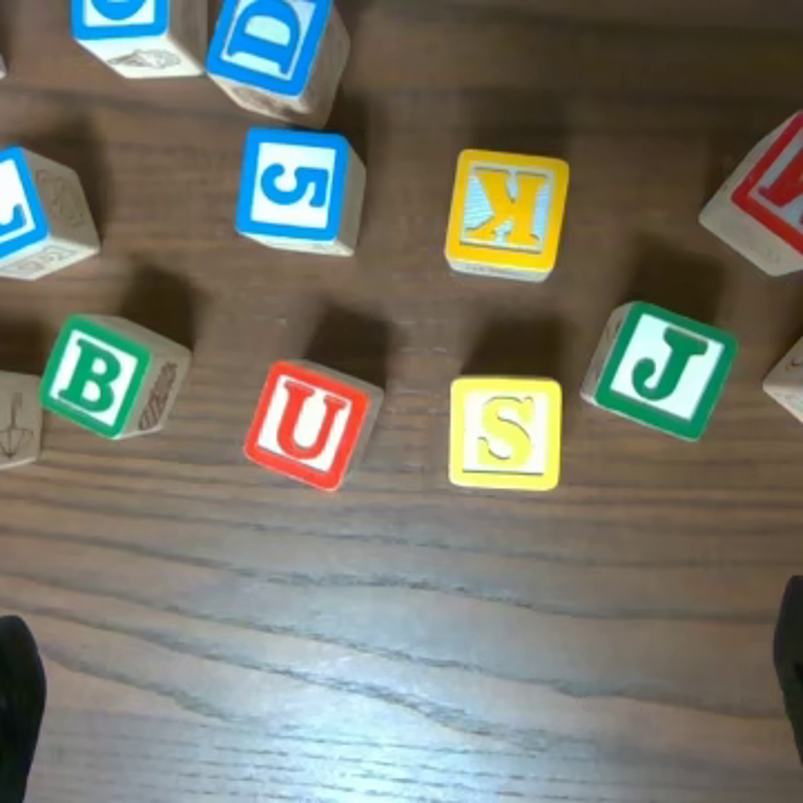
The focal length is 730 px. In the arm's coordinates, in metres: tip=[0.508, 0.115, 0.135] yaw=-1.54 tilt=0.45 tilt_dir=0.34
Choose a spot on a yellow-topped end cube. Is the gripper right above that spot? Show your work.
Yellow-topped end cube: at (505, 447)
Where the gripper would land: (450, 507)
Error right in the image ≈ 0.018 m
Error up in the image ≈ 0.022 m
Image right, in the arm's axes = (cos(yaw), sin(yaw)) = (cos(-1.54), sin(-1.54)) = (0.031, -1.000)
Image up, in the arm's axes = (-sin(yaw), cos(yaw)) = (1.000, 0.031)
Move = error right × image right + error up × image up = 0.018 × (0.031, -1.000) + 0.022 × (1.000, 0.031) = (0.023, -0.017) m
Target = tip + move = (0.508, 0.115) + (0.023, -0.017) = (0.531, 0.098) m
Distance to move = √(0.023² + (-0.017)²) = 0.029 m
Lined up (within 0.02 m)? 0.029 ≥ 0.02, so no
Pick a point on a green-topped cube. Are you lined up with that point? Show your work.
Green-topped cube: at (656, 375)
Where the gripper would land: (450, 507)
Error right in the image ≈ 0.057 m
Error up in the image ≈ 0.042 m
Image right, in the arm's axes = (cos(yaw), sin(yaw)) = (cos(-1.54), sin(-1.54)) = (0.031, -1.000)
Image up, in the arm's axes = (-sin(yaw), cos(yaw)) = (1.000, 0.031)
Move = error right × image right + error up × image up = 0.057 × (0.031, -1.000) + 0.042 × (1.000, 0.031) = (0.044, -0.056) m
Target = tip + move = (0.508, 0.115) + (0.044, -0.056) = (0.552, 0.059) m
Distance to move = √(0.044² + (-0.056)²) = 0.071 m
Lined up (within 0.02 m)? 0.071 ≥ 0.02, so no
